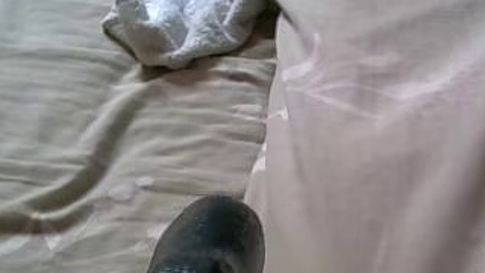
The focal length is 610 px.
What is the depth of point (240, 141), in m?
0.503
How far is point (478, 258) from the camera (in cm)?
28.9
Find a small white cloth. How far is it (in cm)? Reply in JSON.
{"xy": [193, 12], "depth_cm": 57.9}
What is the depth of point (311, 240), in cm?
30.6
